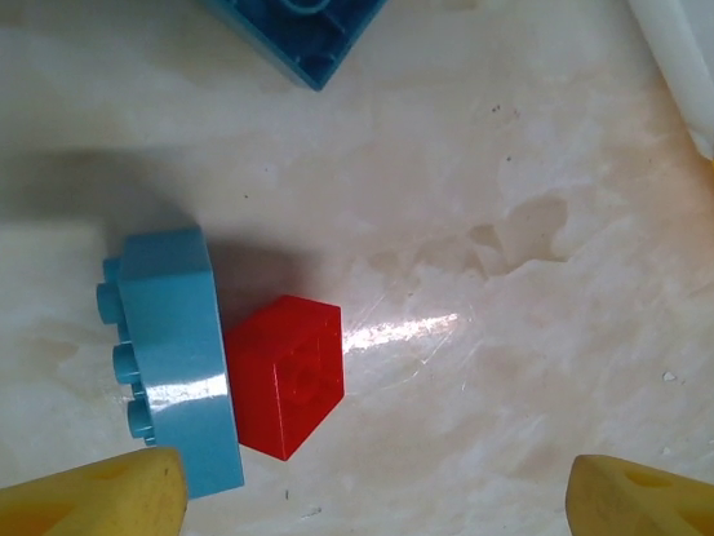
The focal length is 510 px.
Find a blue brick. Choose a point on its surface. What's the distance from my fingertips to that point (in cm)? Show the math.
Where the fingertips would meet: at (378, 476), depth: about 9.4 cm
Blue brick: at (156, 292), depth: about 10.7 cm
Ahead = object depth - fingertip depth = 10.7 - 9.4 = 1.3 cm
Right of the fingertips: about -4.7 cm
Down from the fingertips: about -3.4 cm
Distance = sqrt(ahead^2 + right^2 + down^2) = sqrt(1.3^2 + (-4.7)^2 + (-3.4)^2) = 5.9 cm
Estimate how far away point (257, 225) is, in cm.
14.1
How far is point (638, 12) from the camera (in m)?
0.129
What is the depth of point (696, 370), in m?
0.252
